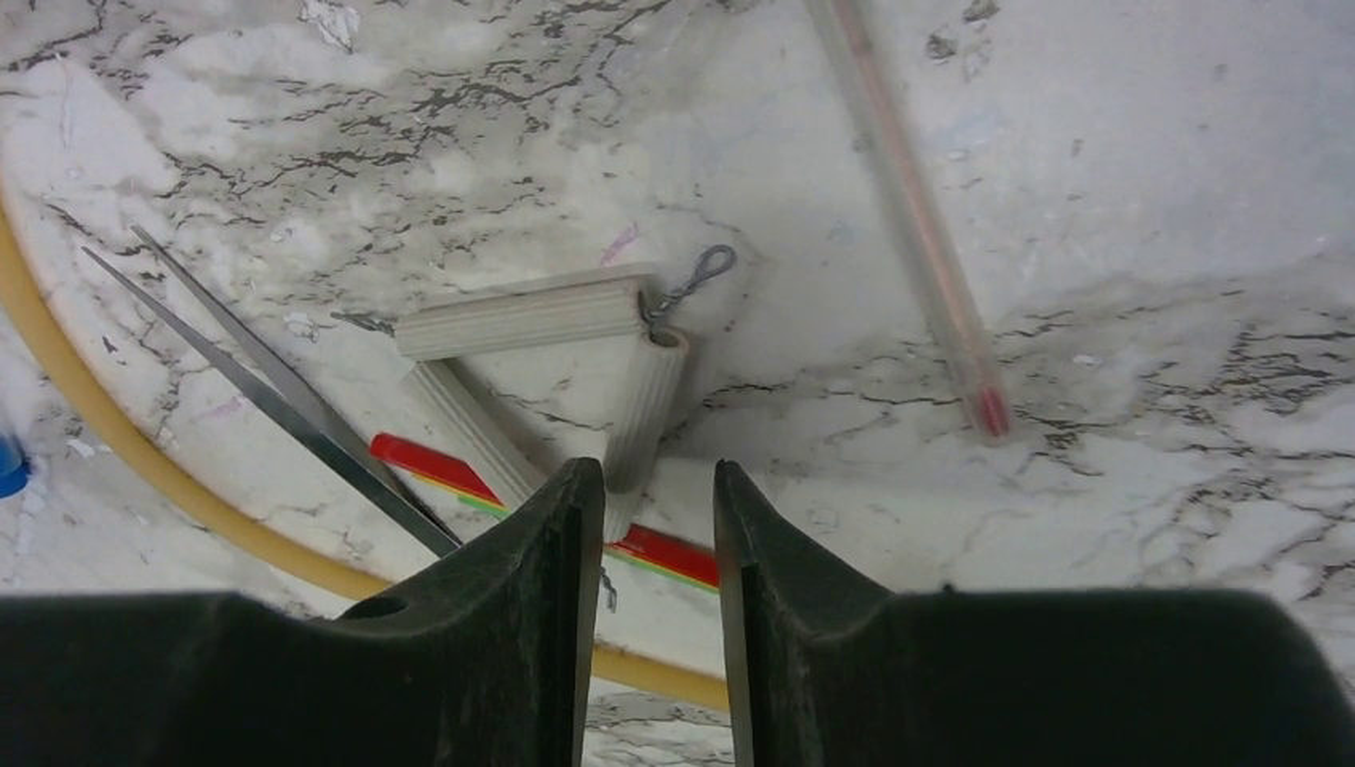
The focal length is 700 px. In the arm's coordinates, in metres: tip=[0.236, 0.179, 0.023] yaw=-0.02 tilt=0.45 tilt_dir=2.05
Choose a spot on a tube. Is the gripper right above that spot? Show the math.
Tube: pixel (576, 312)
Spot straight below the gripper: (669, 449)
Gap right in the picture: about -0.017 m
Gap up in the picture: about 0.035 m
Picture right, in the arm's axes = (cos(yaw), sin(yaw)) = (cos(-0.02), sin(-0.02)) = (1.000, -0.020)
Picture up, in the arm's axes = (-sin(yaw), cos(yaw)) = (0.020, 1.000)
Move = gap right * picture right + gap up * picture up = -0.017 * (1.000, -0.020) + 0.035 * (0.020, 1.000) = (-0.016, 0.035) m
Target = tip + move = (0.236, 0.179) + (-0.016, 0.035) = (0.220, 0.214) m
Length of the move = sqrt((-0.016)^2 + 0.035^2) = 0.038 m
Lined up (within 0.02 m)? 0.038 >= 0.02, so no
